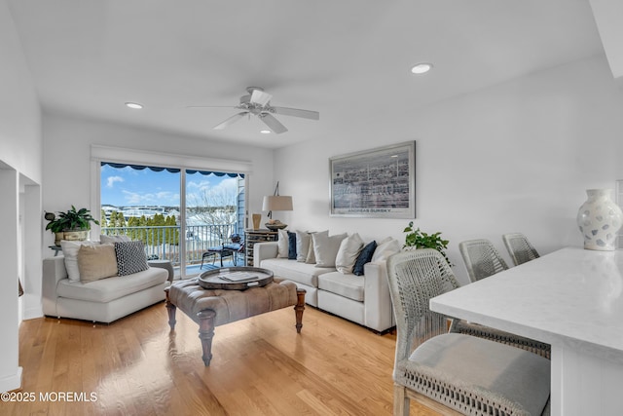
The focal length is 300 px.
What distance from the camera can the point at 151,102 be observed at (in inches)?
132

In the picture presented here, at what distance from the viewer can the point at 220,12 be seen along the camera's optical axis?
1.85m

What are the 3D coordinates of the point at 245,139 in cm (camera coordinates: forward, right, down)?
(516, -112, -116)

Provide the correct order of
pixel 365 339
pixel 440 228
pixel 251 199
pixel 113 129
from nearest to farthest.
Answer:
1. pixel 365 339
2. pixel 440 228
3. pixel 113 129
4. pixel 251 199

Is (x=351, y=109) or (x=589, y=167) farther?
(x=351, y=109)

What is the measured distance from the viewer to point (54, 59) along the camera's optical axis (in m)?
2.41

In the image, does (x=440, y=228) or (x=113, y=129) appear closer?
(x=440, y=228)

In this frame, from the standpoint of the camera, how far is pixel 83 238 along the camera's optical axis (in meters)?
3.70

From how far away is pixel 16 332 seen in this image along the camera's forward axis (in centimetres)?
200

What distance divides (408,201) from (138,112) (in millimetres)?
3460

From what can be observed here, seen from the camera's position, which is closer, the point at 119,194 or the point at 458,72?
the point at 458,72

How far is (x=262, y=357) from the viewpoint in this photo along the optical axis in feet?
7.89

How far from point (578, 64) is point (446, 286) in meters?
2.41

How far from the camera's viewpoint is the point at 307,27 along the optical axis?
1996 mm

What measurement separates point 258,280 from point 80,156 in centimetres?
316

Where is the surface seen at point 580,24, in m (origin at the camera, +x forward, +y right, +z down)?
(1.99, 1.77, -1.20)

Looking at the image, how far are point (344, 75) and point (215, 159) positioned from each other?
318 cm

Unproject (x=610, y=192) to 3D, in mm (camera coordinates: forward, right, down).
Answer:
(2092, 2067, -108)

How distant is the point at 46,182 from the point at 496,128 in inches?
205

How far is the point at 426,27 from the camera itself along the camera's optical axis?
200 cm

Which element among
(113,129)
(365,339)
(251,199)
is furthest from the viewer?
(251,199)

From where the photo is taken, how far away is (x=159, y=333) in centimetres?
285

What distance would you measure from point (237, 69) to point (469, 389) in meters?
2.63
